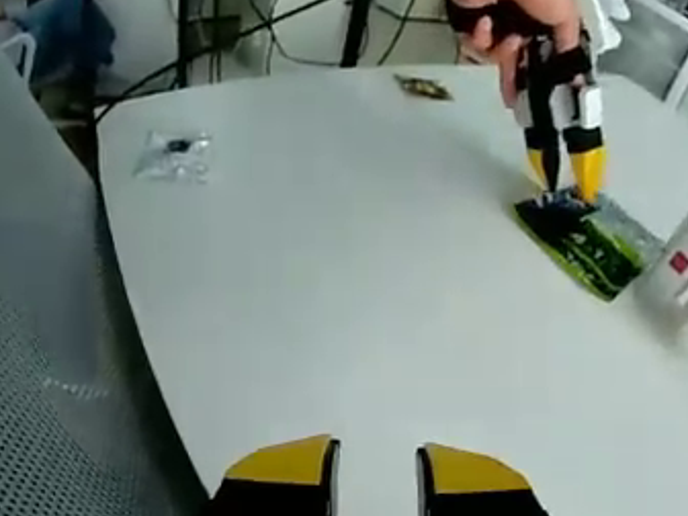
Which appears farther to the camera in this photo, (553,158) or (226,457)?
(553,158)

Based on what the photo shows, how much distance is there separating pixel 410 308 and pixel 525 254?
0.113 m

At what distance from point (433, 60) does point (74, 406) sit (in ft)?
9.584

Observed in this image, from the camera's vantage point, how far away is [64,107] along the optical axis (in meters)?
1.337

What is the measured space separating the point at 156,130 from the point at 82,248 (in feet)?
0.485

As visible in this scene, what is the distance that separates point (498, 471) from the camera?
0.087 meters

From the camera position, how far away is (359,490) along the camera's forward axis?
0.174 m

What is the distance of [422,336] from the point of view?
0.240 metres

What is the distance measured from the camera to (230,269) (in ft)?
0.825

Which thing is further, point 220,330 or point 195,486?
point 220,330

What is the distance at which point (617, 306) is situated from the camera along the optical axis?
0.925ft

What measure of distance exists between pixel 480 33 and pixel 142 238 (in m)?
0.283

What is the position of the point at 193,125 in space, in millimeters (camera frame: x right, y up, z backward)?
(-134, 115, -353)

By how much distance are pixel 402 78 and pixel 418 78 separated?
0.079 ft

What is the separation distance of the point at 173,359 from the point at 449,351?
0.149 m

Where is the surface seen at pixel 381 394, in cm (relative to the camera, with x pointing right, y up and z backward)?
(1.8, -6.9, -21.1)

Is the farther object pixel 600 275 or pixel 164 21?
pixel 164 21

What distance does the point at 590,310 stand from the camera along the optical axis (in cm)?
27.5

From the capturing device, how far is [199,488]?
0.553ft

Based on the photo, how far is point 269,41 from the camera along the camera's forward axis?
1.763 meters

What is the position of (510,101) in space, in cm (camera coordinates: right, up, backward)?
(13.6, 12.9, -32.2)

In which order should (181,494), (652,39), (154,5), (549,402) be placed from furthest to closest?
1. (154,5)
2. (652,39)
3. (549,402)
4. (181,494)

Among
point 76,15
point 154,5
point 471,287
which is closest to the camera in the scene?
point 471,287
